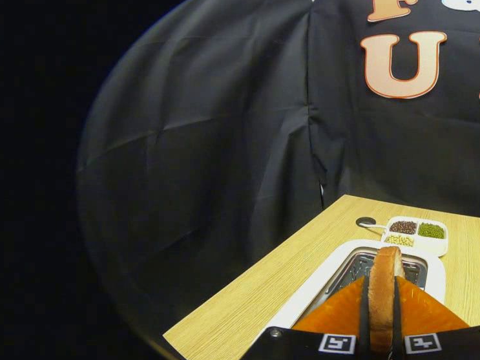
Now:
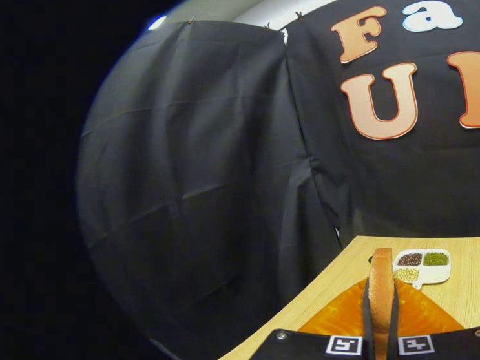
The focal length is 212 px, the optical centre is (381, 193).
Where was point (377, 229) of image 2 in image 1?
[367, 191]
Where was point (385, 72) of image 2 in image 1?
[412, 36]
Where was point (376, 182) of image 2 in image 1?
[374, 143]
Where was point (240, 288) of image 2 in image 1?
[205, 241]
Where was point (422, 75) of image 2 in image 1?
[451, 46]
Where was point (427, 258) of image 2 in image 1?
[423, 228]
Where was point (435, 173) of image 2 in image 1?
[441, 143]
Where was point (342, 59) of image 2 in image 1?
[370, 18]
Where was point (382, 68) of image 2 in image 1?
[410, 31]
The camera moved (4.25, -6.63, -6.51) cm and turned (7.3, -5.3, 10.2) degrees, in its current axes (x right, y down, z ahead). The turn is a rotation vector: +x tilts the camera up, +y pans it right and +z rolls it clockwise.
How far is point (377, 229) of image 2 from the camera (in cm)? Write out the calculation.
Same point in image 1: (367, 191)
Lens distortion: too large to triangulate
Depth by eye ≈ 102.3 cm
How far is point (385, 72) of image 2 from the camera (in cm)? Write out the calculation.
Same point in image 1: (412, 36)
Lens distortion: too large to triangulate
Depth by eye ≈ 69.3 cm
